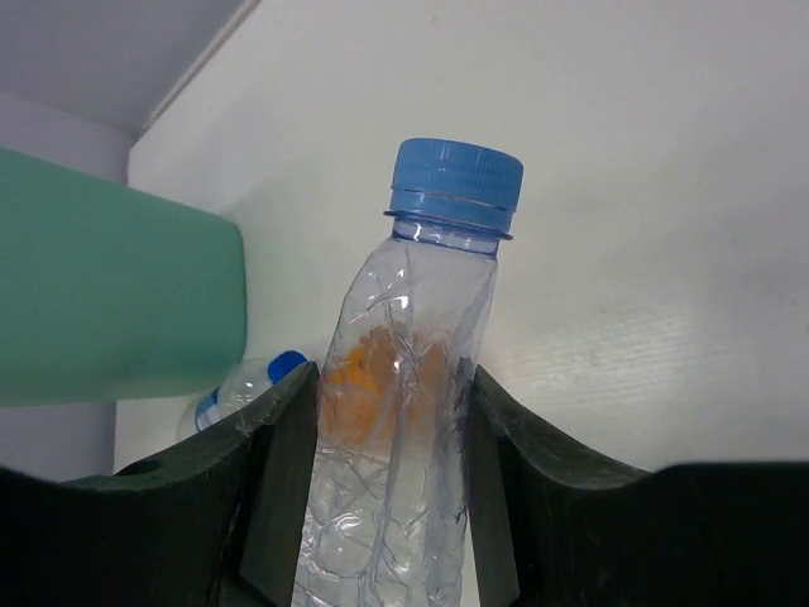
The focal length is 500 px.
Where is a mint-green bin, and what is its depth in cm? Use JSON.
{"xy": [121, 278], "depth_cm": 41.6}
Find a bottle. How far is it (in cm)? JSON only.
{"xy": [250, 378], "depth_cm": 41.5}
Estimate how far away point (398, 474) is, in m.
0.123
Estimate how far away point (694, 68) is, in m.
0.237
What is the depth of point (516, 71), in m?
0.307
